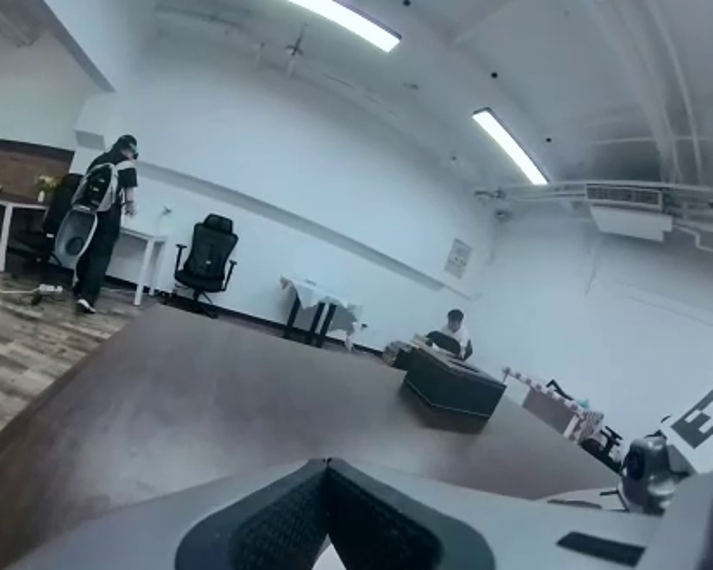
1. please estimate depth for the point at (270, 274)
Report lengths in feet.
~10.6ft
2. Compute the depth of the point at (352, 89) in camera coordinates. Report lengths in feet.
~9.5ft
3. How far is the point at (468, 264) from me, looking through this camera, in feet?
~14.7ft
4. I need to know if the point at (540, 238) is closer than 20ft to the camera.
yes
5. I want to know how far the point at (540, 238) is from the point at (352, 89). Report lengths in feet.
~11.4ft
